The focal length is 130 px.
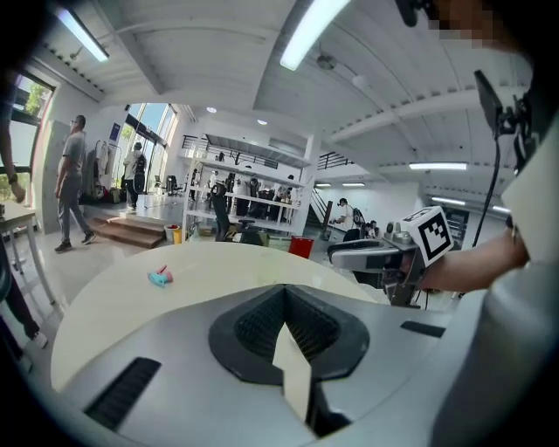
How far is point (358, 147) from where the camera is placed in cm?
281.1

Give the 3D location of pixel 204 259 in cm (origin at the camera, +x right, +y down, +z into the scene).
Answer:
(-33.0, 16.4, 50.9)

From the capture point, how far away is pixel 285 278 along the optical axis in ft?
1.714

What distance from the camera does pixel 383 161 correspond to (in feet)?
9.744

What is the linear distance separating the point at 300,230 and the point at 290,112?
246.6cm

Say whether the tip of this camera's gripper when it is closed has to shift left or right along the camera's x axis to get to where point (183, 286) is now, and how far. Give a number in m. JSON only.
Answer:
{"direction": "left", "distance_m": 0.304}

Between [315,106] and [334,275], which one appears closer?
[334,275]

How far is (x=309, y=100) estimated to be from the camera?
1772 mm

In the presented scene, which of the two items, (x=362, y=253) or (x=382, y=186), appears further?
(x=382, y=186)

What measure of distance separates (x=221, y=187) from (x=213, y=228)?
1127mm

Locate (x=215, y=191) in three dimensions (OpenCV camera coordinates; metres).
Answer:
(-0.800, -0.363, 1.476)

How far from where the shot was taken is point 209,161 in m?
1.676

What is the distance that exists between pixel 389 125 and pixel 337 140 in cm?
116.9

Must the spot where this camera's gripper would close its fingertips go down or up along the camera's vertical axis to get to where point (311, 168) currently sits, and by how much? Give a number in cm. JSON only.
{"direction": "up", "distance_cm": 115.0}

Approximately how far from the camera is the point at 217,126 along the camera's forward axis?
232.39 inches

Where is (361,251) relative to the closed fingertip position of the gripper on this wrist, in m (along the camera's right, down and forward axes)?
(0.101, -0.013, 0.053)

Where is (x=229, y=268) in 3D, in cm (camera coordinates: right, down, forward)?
(-21.1, 19.0, 49.6)

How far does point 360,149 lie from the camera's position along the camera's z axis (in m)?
2.905

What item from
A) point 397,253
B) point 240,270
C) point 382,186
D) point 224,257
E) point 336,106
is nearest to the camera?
point 397,253

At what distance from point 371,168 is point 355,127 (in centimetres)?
190.6

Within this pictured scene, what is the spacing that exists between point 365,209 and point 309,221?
2454 millimetres

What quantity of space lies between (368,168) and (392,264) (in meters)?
4.320

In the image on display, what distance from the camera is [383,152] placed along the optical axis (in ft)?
8.495

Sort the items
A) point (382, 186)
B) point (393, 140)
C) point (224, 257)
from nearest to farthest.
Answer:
point (224, 257) → point (393, 140) → point (382, 186)

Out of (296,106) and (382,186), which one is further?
(382,186)

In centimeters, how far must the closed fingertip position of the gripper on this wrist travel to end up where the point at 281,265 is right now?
54.2

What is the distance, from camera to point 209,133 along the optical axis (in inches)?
62.38
